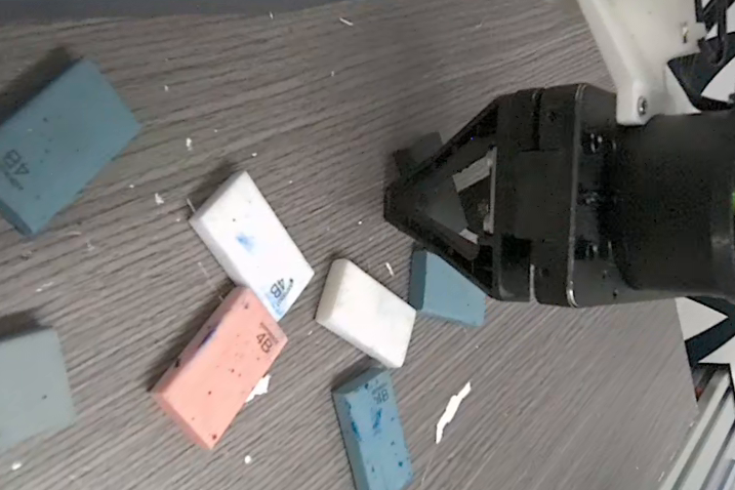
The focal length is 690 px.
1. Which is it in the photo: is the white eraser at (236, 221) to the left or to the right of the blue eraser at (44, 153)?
right
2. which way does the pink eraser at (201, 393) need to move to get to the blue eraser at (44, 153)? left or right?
left
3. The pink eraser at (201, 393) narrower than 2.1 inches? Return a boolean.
True
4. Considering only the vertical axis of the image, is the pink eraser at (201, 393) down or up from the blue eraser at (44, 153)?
down
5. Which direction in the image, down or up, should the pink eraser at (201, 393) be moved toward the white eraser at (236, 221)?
up
